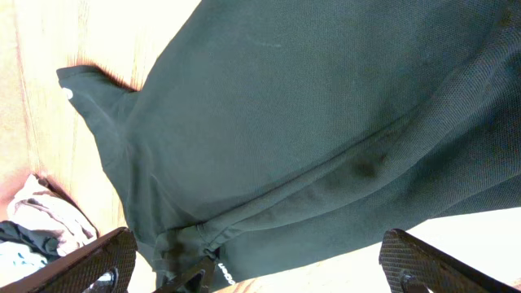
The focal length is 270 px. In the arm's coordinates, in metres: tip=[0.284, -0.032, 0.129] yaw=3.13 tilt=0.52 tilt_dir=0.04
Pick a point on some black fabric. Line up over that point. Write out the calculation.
Black fabric: at (315, 130)
Where the gripper would land: (348, 123)
Gap right in the picture ≈ -0.026 m
Gap up in the picture ≈ -0.012 m
Picture right, in the arm's axes = (cos(yaw), sin(yaw)) = (cos(3.13), sin(3.13)) = (-1.000, 0.012)
Picture up, in the arm's axes = (-sin(yaw), cos(yaw)) = (-0.012, -1.000)
Move = gap right × picture right + gap up × picture up = -0.026 × (-1.000, 0.012) + (-0.012) × (-0.012, -1.000) = (0.026, 0.012) m
Goal = tip + move = (0.284, -0.032) + (0.026, 0.012) = (0.310, -0.020) m
Length of the move = √(0.026² + 0.012²) = 0.029 m
Lined up before the move (within 0.02 m)? 0.029 ≥ 0.02, so no
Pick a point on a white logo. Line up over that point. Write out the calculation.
White logo: at (221, 265)
Where the gripper would land: (348, 123)
Gap right in the picture ≈ -0.127 m
Gap up in the picture ≈ -0.221 m
Picture right, in the arm's axes = (cos(yaw), sin(yaw)) = (cos(3.13), sin(3.13)) = (-1.000, 0.012)
Picture up, in the arm's axes = (-sin(yaw), cos(yaw)) = (-0.012, -1.000)
Move = gap right × picture right + gap up × picture up = -0.127 × (-1.000, 0.012) + (-0.221) × (-0.012, -1.000) = (0.130, 0.219) m
Goal = tip + move = (0.284, -0.032) + (0.130, 0.219) = (0.414, 0.187) m
Length of the move = √(0.130² + 0.219²) = 0.255 m
Lined up before the move (within 0.02 m)? 0.255 ≥ 0.02, so no
